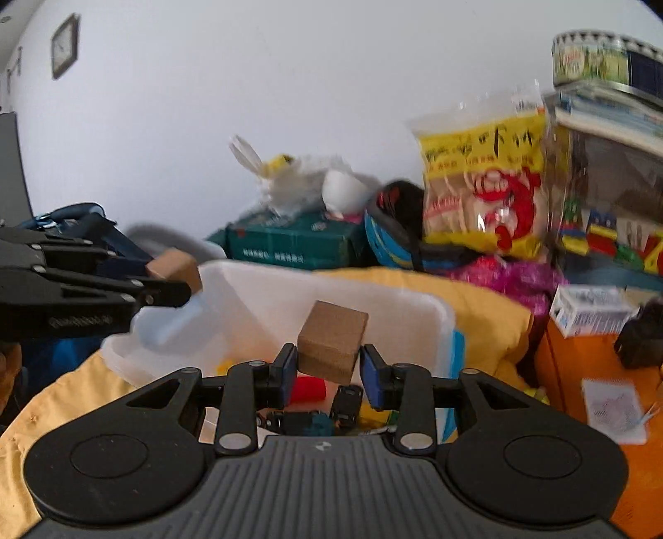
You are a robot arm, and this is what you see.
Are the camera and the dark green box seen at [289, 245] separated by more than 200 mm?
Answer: Yes.
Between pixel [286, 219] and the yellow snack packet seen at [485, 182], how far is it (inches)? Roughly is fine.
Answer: 14 in.
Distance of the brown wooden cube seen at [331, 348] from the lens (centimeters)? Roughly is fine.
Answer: 13 cm.
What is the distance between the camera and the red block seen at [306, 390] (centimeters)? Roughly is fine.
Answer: 32 cm.
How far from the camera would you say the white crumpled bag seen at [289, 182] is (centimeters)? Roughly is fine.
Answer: 56 cm.
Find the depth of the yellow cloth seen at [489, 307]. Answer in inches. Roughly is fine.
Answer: 13 in.
